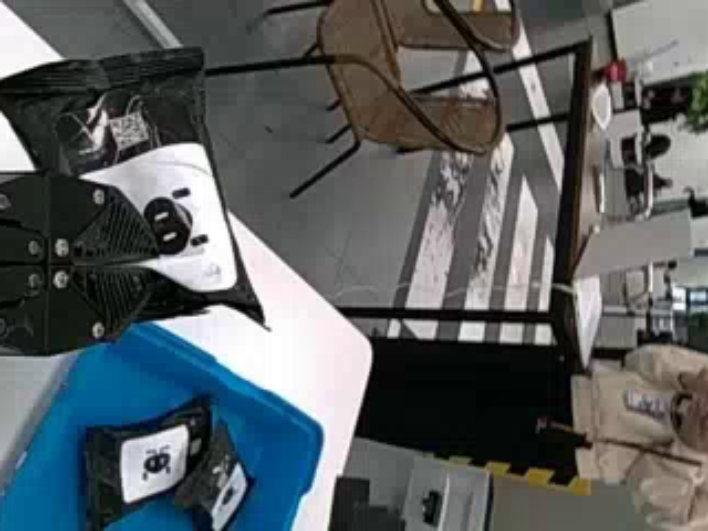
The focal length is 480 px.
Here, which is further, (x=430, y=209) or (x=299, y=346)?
(x=430, y=209)

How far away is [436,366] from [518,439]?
0.35m

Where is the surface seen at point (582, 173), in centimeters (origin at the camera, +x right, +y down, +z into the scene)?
(67.4, -27.3, 148.4)

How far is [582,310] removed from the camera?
1.29 m

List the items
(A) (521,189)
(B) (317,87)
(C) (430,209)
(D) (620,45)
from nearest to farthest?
(B) (317,87)
(C) (430,209)
(A) (521,189)
(D) (620,45)

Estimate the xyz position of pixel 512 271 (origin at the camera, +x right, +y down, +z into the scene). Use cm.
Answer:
(129.4, 4.6, 409.7)

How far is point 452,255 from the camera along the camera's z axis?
121.21 inches

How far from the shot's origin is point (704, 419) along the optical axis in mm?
1190

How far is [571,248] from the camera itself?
1.33 metres

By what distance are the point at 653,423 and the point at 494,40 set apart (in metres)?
1.29

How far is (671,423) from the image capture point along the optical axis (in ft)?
4.33

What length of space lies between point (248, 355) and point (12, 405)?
264mm

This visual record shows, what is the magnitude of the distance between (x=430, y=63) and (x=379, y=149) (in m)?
1.00

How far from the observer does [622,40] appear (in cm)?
897.7

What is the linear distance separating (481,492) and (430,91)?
1.87m

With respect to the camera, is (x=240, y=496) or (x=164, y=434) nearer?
(x=164, y=434)

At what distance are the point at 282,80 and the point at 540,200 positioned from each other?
3.85 meters

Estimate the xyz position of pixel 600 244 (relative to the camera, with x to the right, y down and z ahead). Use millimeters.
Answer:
(659, -57, 1352)

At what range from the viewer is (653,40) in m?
8.78

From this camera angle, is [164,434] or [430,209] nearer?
[164,434]

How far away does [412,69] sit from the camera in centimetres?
286.0

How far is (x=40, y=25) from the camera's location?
3.557 feet

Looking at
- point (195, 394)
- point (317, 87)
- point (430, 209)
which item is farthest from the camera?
point (430, 209)
